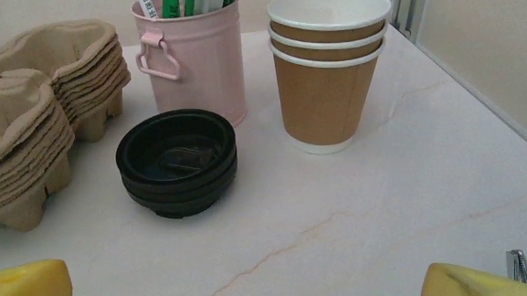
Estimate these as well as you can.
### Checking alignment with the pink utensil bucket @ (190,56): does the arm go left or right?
Pretty sure it's left.

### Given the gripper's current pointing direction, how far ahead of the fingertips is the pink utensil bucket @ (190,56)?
22.4 centimetres forward.

